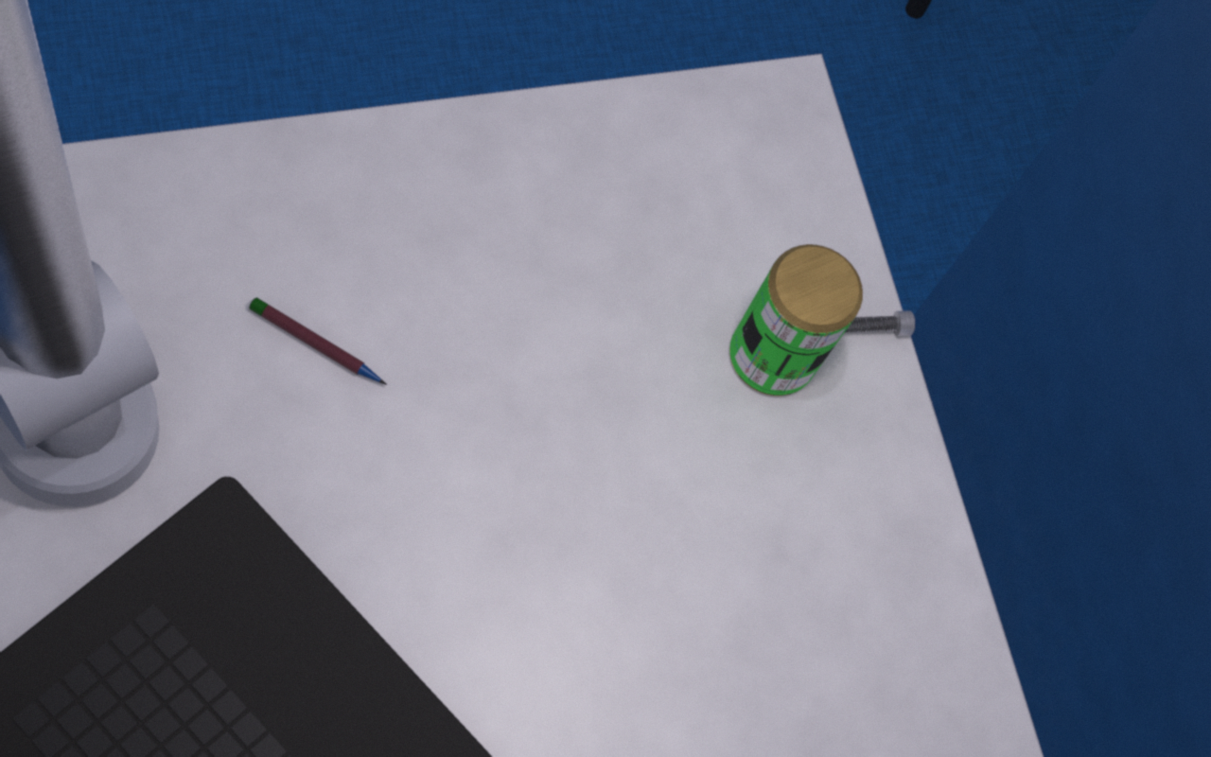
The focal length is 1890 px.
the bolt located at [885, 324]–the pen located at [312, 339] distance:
0.42 metres
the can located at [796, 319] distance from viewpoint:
1.26 metres
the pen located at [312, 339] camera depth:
1.32 metres
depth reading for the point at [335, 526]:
1.28 metres
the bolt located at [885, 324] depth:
1.40 metres
